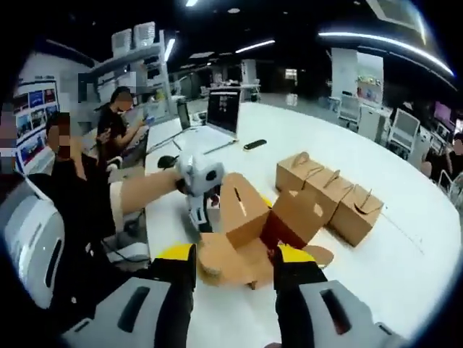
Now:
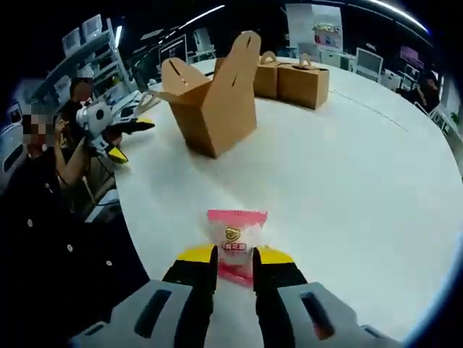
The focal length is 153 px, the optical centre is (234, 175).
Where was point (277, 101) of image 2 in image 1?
[322, 228]
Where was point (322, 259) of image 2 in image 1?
out of view
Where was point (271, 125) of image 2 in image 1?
hidden
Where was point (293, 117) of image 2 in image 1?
[333, 258]
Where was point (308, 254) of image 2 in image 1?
out of view
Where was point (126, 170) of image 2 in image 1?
hidden
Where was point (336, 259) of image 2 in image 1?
out of view
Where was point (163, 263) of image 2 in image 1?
out of view
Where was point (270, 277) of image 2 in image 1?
on the gripper
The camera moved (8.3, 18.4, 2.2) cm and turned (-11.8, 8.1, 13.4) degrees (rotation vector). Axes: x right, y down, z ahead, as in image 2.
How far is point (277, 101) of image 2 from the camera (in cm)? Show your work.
Match in image 1: (322, 228)
Lens distortion: too large to triangulate
Depth by eye ~ 31.6 cm
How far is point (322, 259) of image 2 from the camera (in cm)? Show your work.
Match in image 1: out of view, so can't triangulate
Depth by eye ~ 11.3 cm
